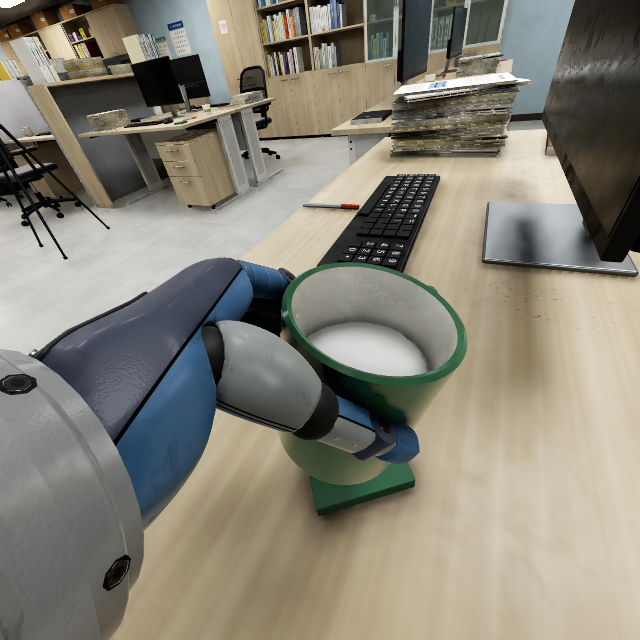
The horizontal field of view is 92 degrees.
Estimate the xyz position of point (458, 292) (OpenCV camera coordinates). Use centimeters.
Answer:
(18.3, -3.6, 40.2)

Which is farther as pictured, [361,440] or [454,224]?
[454,224]

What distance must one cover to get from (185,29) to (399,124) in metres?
6.67

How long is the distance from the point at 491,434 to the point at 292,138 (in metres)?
5.95

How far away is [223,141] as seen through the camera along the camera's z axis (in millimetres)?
2827

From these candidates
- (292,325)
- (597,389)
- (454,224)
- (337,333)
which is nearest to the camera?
(292,325)

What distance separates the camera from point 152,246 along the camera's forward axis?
8.127 feet

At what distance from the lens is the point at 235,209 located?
2.90 meters

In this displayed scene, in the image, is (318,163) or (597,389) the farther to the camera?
(318,163)

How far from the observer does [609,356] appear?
298 millimetres

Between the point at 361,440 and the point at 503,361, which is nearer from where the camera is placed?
the point at 361,440

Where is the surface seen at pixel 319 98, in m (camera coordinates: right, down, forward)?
(-0.008, -3.356, 4.615)

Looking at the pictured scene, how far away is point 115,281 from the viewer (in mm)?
2098

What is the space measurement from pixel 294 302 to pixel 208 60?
7175 millimetres

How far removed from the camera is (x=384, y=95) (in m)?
4.25

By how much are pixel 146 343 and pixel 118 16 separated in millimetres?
8096

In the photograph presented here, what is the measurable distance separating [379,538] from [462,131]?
0.95 m

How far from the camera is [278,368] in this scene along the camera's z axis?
0.08 m

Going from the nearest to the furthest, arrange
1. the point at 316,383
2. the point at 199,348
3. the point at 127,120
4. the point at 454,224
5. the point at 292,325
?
the point at 199,348 → the point at 316,383 → the point at 292,325 → the point at 454,224 → the point at 127,120

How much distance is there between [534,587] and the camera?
183mm

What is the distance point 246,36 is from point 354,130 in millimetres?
4741

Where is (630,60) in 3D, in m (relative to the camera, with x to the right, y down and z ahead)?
(0.251, -0.210, 0.246)

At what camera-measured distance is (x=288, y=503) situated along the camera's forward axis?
23.5cm
